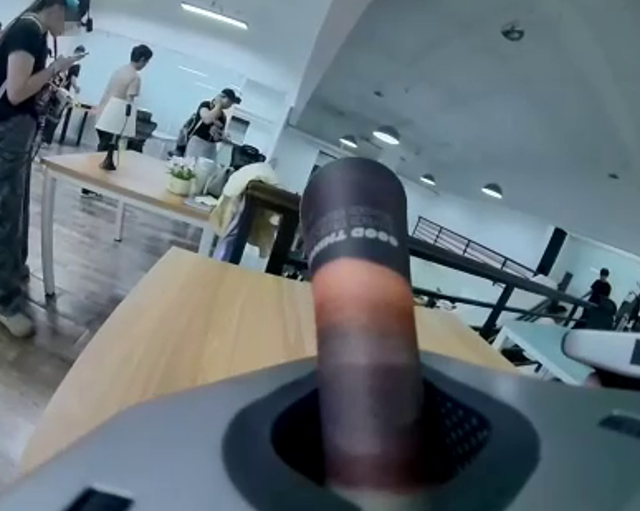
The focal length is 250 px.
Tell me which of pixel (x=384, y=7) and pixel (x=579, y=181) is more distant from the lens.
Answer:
Pixel (x=579, y=181).
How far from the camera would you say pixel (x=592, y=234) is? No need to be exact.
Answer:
3.0 m.
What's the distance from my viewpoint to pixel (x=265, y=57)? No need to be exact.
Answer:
4.0 m.
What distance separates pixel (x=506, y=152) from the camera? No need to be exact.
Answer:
4.1 m.
